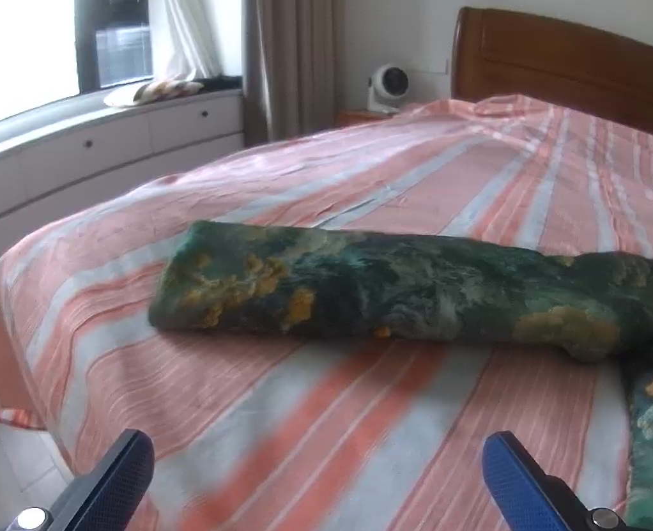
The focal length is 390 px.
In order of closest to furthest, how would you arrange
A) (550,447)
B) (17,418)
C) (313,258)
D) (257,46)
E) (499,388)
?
(550,447)
(499,388)
(313,258)
(17,418)
(257,46)

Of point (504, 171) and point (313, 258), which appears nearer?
point (313, 258)

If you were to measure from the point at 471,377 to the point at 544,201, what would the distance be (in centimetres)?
45.4

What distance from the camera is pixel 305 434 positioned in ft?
0.650

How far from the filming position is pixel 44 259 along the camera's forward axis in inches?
12.53

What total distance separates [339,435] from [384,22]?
235.5 centimetres

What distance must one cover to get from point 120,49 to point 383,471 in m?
2.760

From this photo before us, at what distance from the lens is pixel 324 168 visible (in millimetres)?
631

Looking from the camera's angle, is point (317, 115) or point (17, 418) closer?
point (17, 418)

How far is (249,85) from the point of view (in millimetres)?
1888

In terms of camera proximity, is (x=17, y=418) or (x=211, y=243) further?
(x=17, y=418)

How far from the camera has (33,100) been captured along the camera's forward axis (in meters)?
1.743

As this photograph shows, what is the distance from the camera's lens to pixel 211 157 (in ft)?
6.140

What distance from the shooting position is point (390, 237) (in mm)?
356

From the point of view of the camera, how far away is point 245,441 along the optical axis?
0.191 m

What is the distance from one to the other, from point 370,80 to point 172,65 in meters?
1.183

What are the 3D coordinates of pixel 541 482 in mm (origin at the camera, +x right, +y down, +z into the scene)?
(53, 50, 75)

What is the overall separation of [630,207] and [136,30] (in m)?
2.728

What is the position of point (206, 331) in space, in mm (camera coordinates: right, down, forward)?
(-83, 44, 260)

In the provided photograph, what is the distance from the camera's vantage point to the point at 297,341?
0.261 m

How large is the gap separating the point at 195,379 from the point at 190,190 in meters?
0.301

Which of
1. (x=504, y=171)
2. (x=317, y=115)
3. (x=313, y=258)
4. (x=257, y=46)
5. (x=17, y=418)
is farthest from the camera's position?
(x=317, y=115)

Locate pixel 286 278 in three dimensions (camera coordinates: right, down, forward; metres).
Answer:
(-0.028, 0.009, 0.275)
